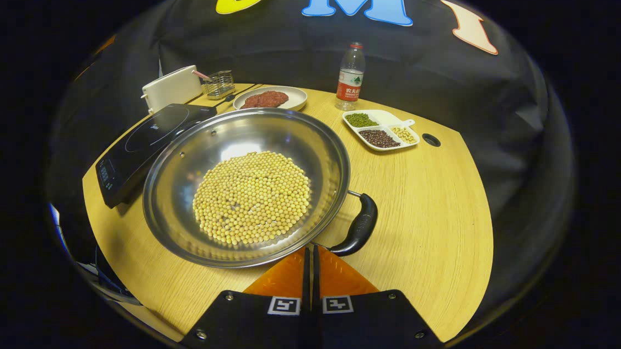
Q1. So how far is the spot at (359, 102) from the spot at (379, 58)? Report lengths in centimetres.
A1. Roughly 17.8 cm.

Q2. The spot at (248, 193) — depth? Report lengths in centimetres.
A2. Depth: 22.7 cm.

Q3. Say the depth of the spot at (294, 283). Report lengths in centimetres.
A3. Roughly 8.4 cm.

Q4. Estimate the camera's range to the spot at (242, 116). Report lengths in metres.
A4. Roughly 0.264 m.

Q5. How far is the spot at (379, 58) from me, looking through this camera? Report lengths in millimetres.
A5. Looks like 384 mm.

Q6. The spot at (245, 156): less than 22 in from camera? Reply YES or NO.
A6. YES

